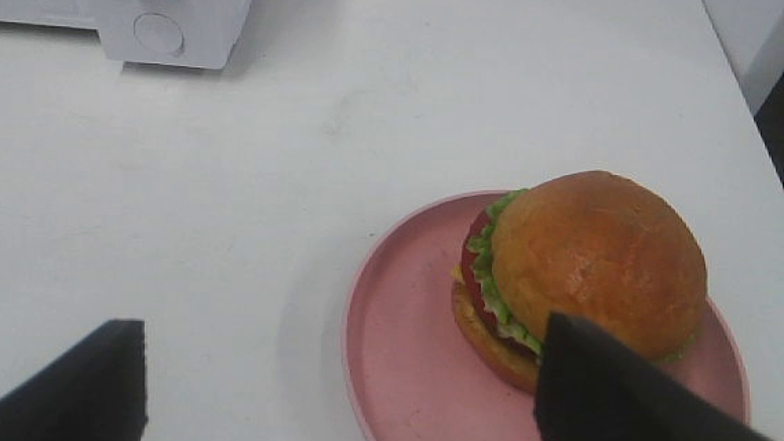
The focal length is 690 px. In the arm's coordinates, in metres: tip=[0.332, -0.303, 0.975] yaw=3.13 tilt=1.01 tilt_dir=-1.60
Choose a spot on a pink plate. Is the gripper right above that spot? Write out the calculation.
Pink plate: at (451, 432)
Where the gripper would land: below the picture
Error right in the picture ≈ 0.067 m
Error up in the picture ≈ 0.065 m
Picture right, in the arm's axes = (cos(yaw), sin(yaw)) = (cos(3.13), sin(3.13)) = (-1.000, 0.012)
Picture up, in the arm's axes = (-sin(yaw), cos(yaw)) = (-0.012, -1.000)
Move = error right × picture right + error up × picture up = 0.067 × (-1.000, 0.012) + 0.065 × (-0.012, -1.000) = (-0.068, -0.064) m
Target = tip + move = (0.332, -0.303) + (-0.068, -0.064) = (0.264, -0.367) m
Distance to move = √((-0.068)² + (-0.064)²) = 0.093 m
Lined up (within 0.02 m)? 0.093 ≥ 0.02, so no
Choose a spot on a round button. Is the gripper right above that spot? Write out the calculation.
Round button: at (157, 32)
Where the gripper would land: below the picture
Error right in the picture ≈ -0.120 m
Error up in the picture ≈ 0.344 m
Picture right, in the arm's axes = (cos(yaw), sin(yaw)) = (cos(3.13), sin(3.13)) = (-1.000, 0.012)
Picture up, in the arm's axes = (-sin(yaw), cos(yaw)) = (-0.012, -1.000)
Move = error right × picture right + error up × picture up = -0.120 × (-1.000, 0.012) + 0.344 × (-0.012, -1.000) = (0.116, -0.345) m
Target = tip + move = (0.332, -0.303) + (0.116, -0.345) = (0.448, -0.648) m
Distance to move = √(0.116² + (-0.345)²) = 0.364 m
Lined up (within 0.02 m)? 0.364 ≥ 0.02, so no
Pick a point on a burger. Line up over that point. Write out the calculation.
Burger: at (589, 245)
Where the gripper would land: below the picture
Error right in the picture ≈ 0.118 m
Error up in the picture ≈ 0.114 m
Picture right, in the arm's axes = (cos(yaw), sin(yaw)) = (cos(3.13), sin(3.13)) = (-1.000, 0.012)
Picture up, in the arm's axes = (-sin(yaw), cos(yaw)) = (-0.012, -1.000)
Move = error right × picture right + error up × picture up = 0.118 × (-1.000, 0.012) + 0.114 × (-0.012, -1.000) = (-0.119, -0.113) m
Target = tip + move = (0.332, -0.303) + (-0.119, -0.113) = (0.213, -0.416) m
Distance to move = √((-0.119)² + (-0.113)²) = 0.164 m
Lined up to begin with (within 0.02 m)? 0.164 ≥ 0.02, so no
